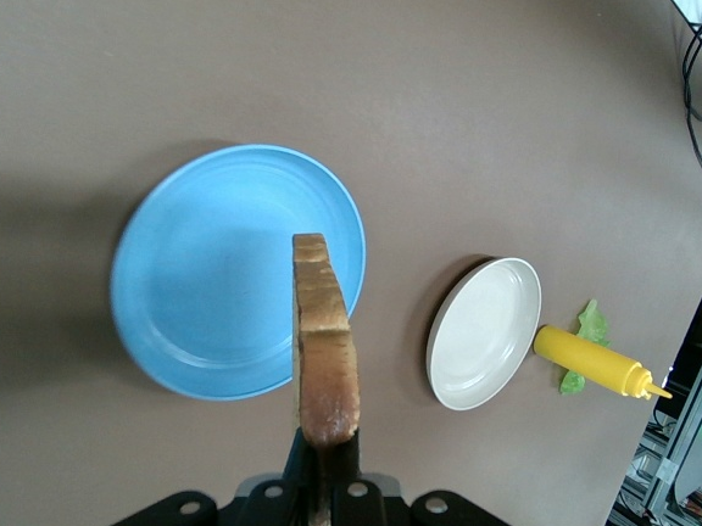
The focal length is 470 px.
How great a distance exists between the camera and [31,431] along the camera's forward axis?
0.32m

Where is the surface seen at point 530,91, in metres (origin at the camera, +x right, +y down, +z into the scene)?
(0.198, -0.188, 0.520)

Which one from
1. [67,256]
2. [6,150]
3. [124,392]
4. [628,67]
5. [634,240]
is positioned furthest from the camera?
[634,240]

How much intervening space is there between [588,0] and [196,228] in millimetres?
501

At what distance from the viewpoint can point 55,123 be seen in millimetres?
274

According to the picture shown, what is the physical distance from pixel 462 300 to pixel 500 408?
0.25 metres

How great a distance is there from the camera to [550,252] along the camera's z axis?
2.123ft

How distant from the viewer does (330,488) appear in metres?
0.12

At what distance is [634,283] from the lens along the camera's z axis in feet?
2.83

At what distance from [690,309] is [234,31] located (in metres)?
1.25

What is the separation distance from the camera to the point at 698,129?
2.699 ft

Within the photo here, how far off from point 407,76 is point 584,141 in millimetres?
325

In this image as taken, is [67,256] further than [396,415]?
No

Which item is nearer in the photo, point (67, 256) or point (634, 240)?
point (67, 256)

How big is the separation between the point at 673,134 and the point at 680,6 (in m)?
0.20

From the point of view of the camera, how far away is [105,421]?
13.51 inches

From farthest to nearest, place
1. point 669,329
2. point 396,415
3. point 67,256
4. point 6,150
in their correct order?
1. point 669,329
2. point 396,415
3. point 67,256
4. point 6,150

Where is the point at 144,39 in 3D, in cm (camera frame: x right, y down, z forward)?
(-12.5, -13.5, 28.9)

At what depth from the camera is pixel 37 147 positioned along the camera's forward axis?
272 mm

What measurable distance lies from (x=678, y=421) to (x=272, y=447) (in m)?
1.83

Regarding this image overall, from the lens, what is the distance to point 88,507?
35.5 cm

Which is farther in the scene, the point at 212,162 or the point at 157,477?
the point at 157,477

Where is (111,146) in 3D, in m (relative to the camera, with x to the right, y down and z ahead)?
(-0.149, -0.072, 0.295)
